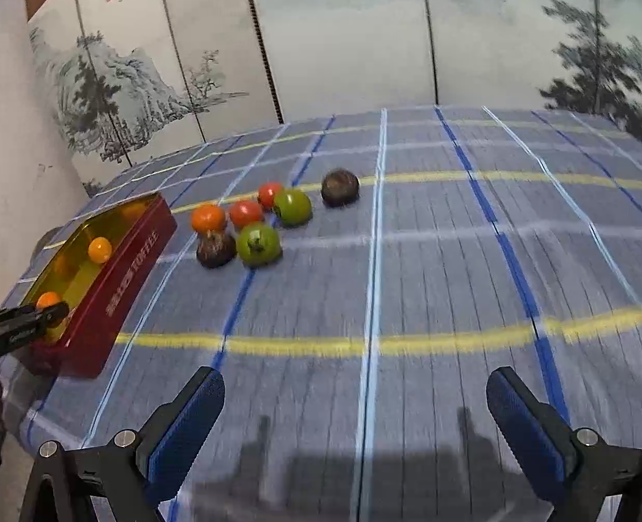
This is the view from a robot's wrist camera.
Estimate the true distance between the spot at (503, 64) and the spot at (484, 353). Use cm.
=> Close to 89.5 centimetres.
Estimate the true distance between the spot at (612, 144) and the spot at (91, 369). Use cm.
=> Close to 77.0 centimetres.
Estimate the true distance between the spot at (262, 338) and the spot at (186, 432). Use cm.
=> Close to 13.6 centimetres.
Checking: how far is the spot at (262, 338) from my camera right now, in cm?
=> About 21.3 centimetres from the camera.
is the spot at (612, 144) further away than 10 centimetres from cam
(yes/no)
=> Yes
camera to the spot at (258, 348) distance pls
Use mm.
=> Approximately 207 millimetres.
